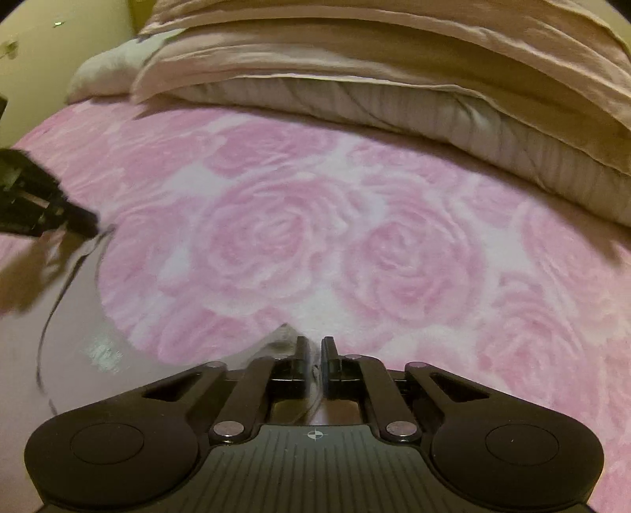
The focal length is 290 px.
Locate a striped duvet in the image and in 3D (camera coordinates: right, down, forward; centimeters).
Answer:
[473,118], at (16.9, -16.6, 25.6)

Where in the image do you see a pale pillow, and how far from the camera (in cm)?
(107, 71), 44.3 cm

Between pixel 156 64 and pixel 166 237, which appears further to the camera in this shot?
pixel 156 64

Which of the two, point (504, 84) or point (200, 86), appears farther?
point (200, 86)

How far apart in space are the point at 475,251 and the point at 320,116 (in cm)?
25.9

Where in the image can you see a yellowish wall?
[40,59]

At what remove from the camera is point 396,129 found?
32.1cm

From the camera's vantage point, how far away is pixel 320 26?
0.252 meters

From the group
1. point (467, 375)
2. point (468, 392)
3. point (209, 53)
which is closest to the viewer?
point (468, 392)

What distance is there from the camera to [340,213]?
0.251 m

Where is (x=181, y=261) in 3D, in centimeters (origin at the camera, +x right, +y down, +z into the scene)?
(-11.2, -0.8, 22.3)

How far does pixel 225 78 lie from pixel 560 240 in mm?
481

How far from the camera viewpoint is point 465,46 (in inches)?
8.20

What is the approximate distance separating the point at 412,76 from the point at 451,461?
1.101ft

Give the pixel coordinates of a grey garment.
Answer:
[118, 387]

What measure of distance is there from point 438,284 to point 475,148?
19.4 centimetres

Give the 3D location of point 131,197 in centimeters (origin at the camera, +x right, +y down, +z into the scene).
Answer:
(-21.2, -8.4, 27.9)

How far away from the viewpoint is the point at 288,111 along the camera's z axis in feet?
1.199

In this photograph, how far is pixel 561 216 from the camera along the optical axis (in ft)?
0.824

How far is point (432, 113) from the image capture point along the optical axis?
0.278 meters

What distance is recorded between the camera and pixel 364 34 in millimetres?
243

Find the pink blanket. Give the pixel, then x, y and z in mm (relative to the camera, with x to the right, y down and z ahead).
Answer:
(355, 237), at (30, -28, 234)
